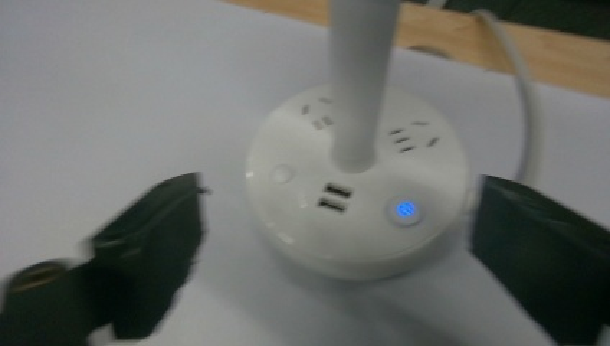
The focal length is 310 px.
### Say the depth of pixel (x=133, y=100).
24.8 cm

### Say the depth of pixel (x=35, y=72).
27.7 cm

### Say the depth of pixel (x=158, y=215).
6.7 cm

